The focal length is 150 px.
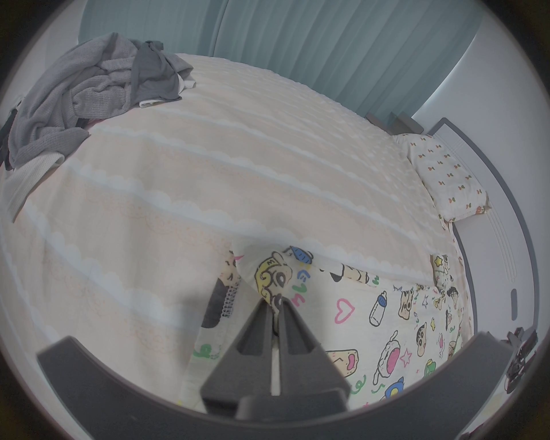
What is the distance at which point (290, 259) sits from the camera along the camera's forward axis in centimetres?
11.2

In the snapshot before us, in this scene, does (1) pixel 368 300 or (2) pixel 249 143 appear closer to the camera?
(1) pixel 368 300

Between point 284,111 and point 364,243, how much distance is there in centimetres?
30.8

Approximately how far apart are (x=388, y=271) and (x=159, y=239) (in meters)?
0.240

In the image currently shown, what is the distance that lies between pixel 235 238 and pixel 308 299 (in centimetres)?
7.2

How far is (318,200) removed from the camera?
0.556ft

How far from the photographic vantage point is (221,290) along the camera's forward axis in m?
0.091

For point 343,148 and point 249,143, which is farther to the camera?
point 343,148

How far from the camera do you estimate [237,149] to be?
0.168 meters

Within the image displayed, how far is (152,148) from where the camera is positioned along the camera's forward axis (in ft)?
0.420

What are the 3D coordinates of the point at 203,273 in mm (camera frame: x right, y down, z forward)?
(-49, 37, 93)

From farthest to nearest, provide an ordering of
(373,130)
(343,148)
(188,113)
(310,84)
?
(310,84), (373,130), (343,148), (188,113)

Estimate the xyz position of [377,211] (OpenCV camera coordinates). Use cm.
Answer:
(16.7, -1.4, 20.9)

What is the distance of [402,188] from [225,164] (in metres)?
0.452

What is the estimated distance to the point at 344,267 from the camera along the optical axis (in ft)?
0.435

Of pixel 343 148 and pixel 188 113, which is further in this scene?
pixel 343 148

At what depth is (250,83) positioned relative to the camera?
344 millimetres

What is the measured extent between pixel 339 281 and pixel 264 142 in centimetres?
19.3

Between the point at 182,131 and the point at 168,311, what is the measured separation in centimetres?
19.7

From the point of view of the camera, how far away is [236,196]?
134 millimetres

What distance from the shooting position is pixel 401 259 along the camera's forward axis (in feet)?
0.577

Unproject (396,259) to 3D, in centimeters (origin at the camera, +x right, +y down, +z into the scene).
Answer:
(17.6, 5.6, 17.1)

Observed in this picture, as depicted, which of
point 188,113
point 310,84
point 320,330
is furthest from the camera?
point 310,84
